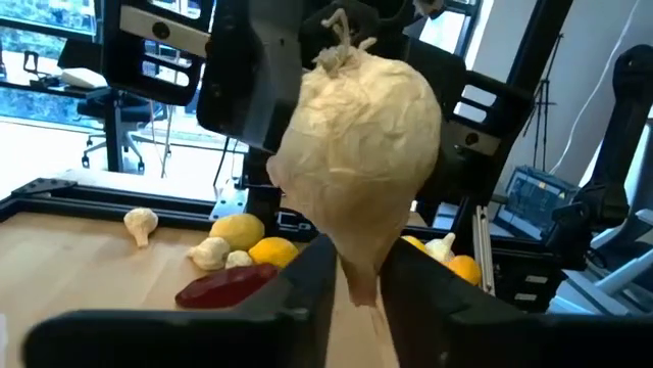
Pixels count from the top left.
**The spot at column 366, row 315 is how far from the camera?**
approximately 43.4 cm

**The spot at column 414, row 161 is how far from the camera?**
approximately 8.1 cm

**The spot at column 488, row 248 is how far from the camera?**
approximately 55.4 cm

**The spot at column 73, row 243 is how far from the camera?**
approximately 45.1 cm

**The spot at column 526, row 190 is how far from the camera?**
approximately 256.4 cm

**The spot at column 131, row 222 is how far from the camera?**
approximately 47.8 cm

